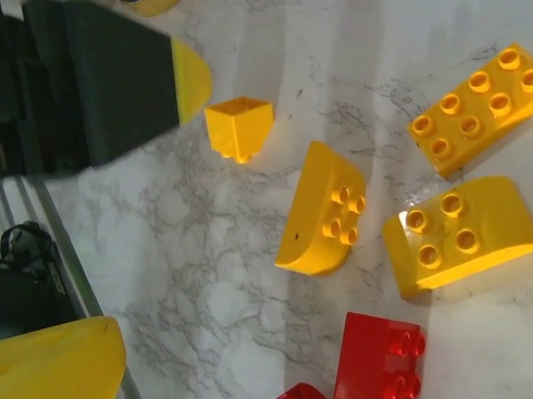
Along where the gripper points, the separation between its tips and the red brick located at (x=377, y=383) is 0.040 m.
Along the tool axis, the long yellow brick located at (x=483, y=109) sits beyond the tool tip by 0.119 m.
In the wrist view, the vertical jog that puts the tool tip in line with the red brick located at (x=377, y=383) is 0.061 m down.
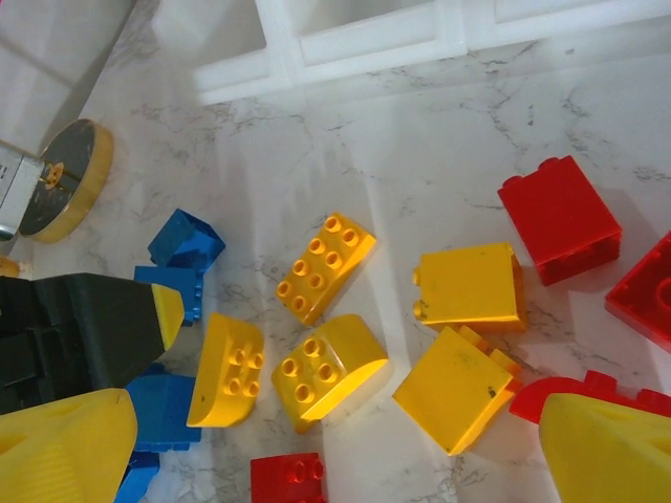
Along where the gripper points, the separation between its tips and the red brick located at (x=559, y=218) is 0.083 m.
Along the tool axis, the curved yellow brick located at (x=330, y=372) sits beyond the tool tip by 0.090 m.
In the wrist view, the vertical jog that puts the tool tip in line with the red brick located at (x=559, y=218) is 0.018 m up.
